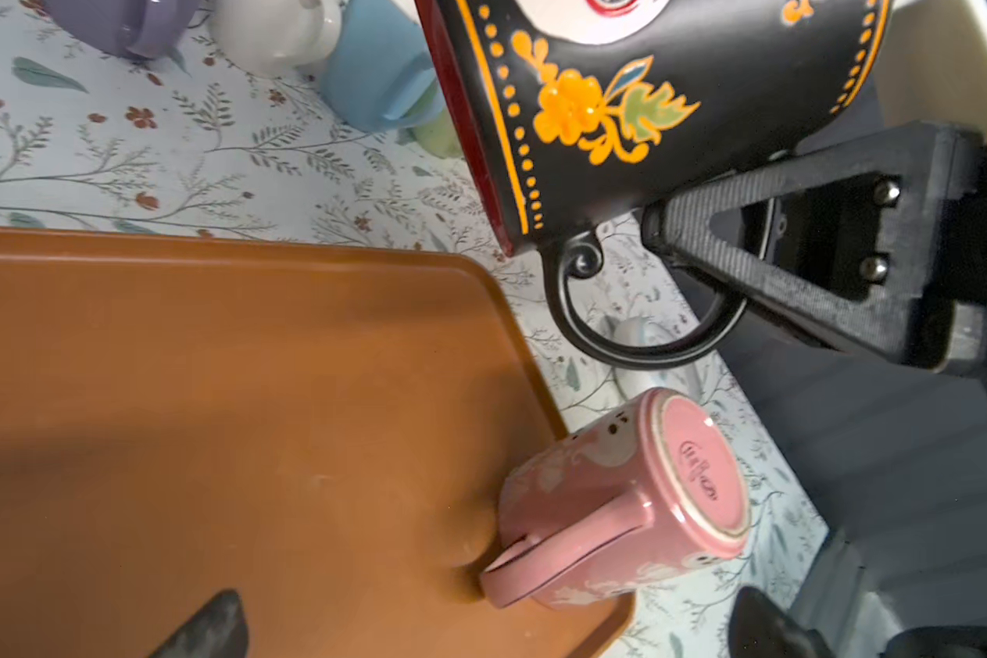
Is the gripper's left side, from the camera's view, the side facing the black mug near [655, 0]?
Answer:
no
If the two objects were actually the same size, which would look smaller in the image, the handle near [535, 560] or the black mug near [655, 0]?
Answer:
the handle
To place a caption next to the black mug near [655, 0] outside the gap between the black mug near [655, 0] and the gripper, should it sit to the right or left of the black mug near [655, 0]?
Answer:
right
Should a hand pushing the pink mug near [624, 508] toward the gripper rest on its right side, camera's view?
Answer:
yes
